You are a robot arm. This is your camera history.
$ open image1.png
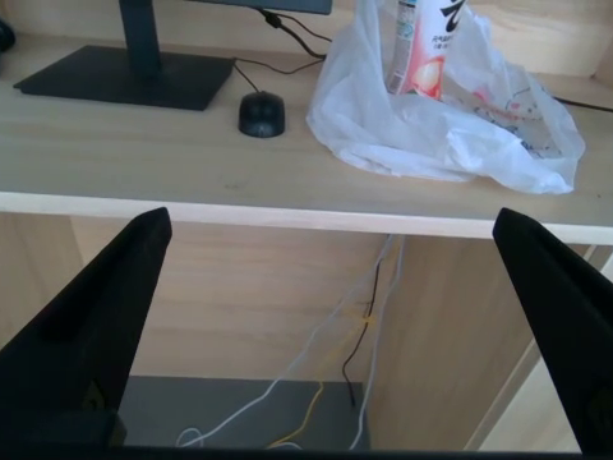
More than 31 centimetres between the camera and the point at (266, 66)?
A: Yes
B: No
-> A
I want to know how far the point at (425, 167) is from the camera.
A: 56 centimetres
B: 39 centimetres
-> B
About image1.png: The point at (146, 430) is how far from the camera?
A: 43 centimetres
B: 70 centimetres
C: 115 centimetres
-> C
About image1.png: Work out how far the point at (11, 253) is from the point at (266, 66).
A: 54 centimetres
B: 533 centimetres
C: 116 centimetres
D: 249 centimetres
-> A
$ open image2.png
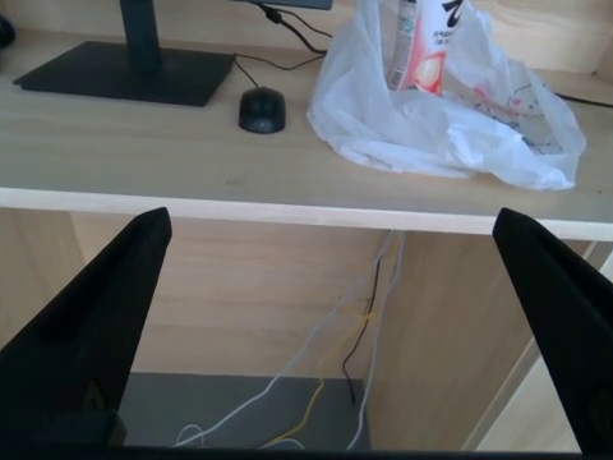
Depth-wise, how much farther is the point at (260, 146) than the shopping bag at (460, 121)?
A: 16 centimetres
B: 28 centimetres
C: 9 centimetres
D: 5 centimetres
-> C
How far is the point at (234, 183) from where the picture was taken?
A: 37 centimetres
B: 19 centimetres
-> A
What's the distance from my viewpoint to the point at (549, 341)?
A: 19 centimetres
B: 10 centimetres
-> B
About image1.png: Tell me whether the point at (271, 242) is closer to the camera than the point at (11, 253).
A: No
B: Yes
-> A
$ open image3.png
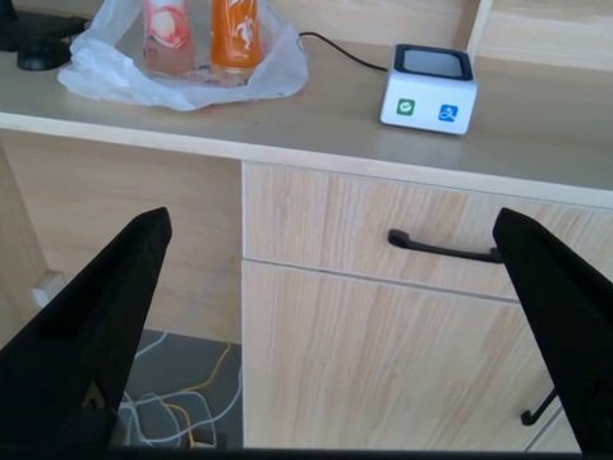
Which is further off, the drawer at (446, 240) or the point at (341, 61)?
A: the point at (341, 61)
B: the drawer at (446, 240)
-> A
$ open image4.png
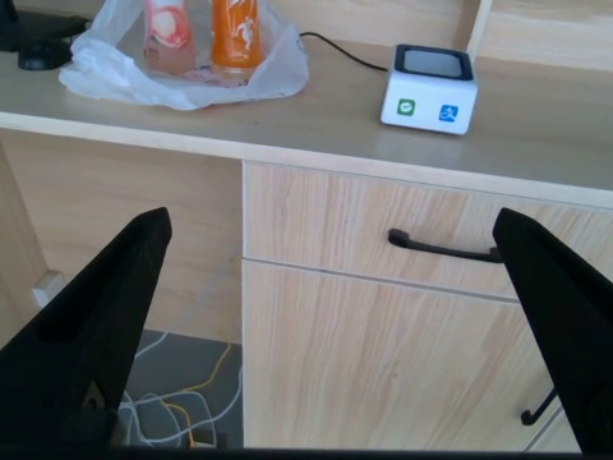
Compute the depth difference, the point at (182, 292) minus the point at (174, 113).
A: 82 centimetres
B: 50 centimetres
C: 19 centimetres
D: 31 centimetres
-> A
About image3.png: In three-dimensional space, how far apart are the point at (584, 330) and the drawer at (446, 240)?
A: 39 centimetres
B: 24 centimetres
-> A
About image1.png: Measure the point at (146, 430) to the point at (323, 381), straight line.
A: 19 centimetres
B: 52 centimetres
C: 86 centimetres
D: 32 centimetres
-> B
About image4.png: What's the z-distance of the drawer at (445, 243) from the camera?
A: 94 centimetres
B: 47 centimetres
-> B
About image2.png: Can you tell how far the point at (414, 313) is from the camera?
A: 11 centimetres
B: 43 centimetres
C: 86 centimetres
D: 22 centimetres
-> C
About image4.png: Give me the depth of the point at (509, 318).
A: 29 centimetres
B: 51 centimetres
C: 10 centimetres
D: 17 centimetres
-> B
